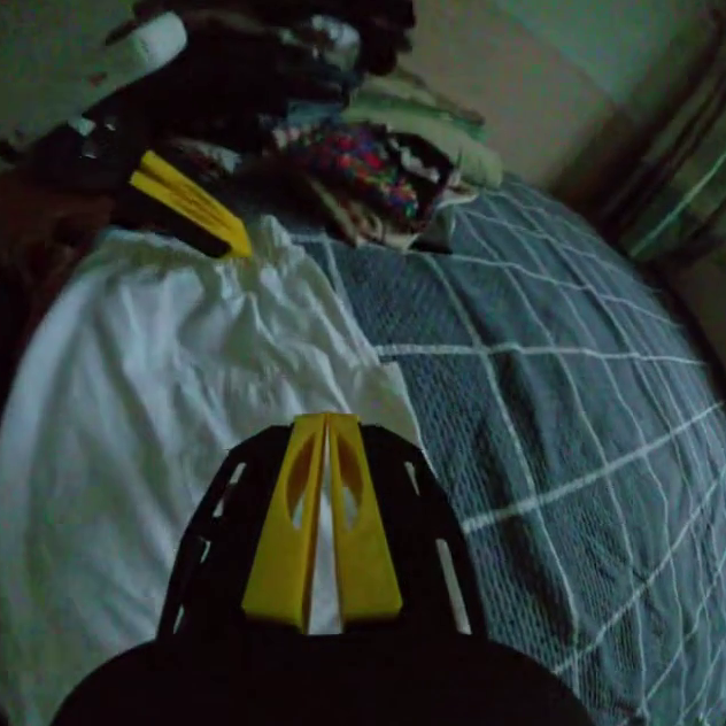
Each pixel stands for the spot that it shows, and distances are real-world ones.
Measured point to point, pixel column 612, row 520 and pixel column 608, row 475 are 8.0 cm apart.
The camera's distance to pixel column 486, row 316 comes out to 54.2 cm.
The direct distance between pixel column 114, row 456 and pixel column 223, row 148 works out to 58.0 cm.
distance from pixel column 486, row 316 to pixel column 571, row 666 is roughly 55.5 cm
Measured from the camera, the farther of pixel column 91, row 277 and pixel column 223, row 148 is pixel column 223, row 148.
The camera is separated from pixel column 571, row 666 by 25.0 cm.
